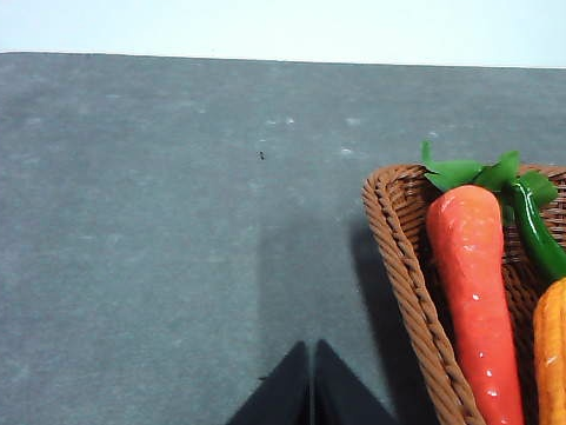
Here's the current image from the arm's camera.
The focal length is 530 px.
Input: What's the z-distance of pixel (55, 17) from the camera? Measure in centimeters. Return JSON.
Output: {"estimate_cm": 69.0}
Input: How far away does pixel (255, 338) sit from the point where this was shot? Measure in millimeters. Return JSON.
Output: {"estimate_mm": 291}
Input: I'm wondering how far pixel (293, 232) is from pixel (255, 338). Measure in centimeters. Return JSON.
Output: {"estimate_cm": 10.6}
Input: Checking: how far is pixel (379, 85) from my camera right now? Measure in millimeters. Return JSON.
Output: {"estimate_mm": 660}
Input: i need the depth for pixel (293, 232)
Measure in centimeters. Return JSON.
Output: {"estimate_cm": 37.9}
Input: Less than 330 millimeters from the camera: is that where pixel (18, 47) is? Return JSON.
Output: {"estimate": false}
